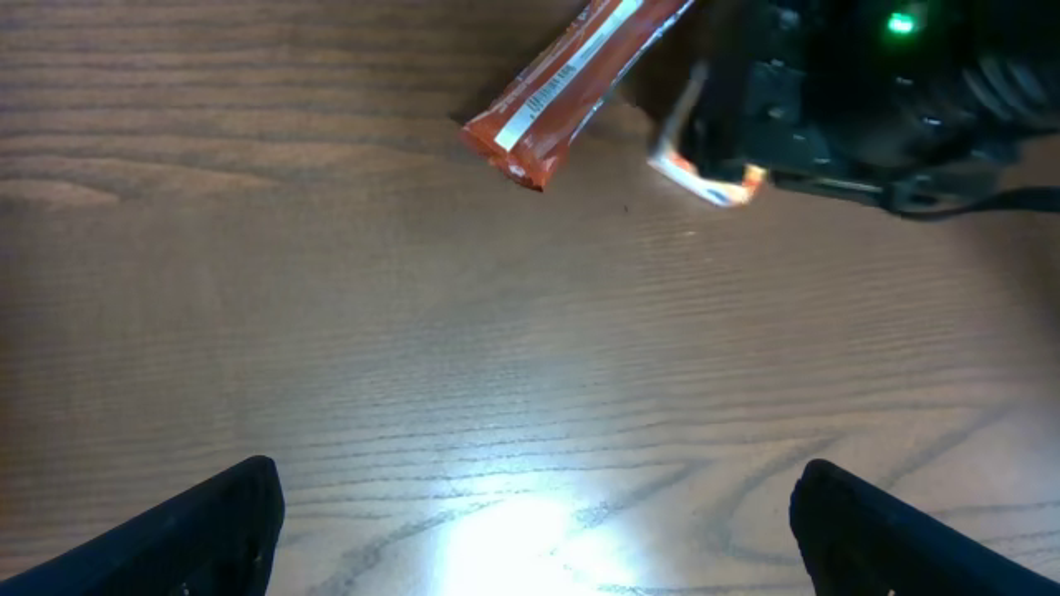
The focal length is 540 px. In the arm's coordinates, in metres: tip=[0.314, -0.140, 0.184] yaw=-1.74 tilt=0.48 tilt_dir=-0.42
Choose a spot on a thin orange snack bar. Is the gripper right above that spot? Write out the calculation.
Thin orange snack bar: pixel (520, 133)
Going straight down, the gripper lands at: (484, 366)
Gap right in the picture ≈ 0.015 m
Gap up in the picture ≈ 0.115 m
Picture right, in the arm's axes = (cos(yaw), sin(yaw)) = (cos(-1.74), sin(-1.74)) = (-0.168, -0.986)
Picture up, in the arm's axes = (-sin(yaw), cos(yaw)) = (0.986, -0.168)
Move = gap right × picture right + gap up × picture up = 0.015 × (-0.168, -0.986) + 0.115 × (0.986, -0.168) = (0.111, -0.034) m
Target = tip + move = (0.314, -0.140) + (0.111, -0.034) = (0.425, -0.174) m
Distance to move = √(0.111² + (-0.034)²) = 0.116 m
Lined up (within 0.02 m)? 0.116 ≥ 0.02, so no
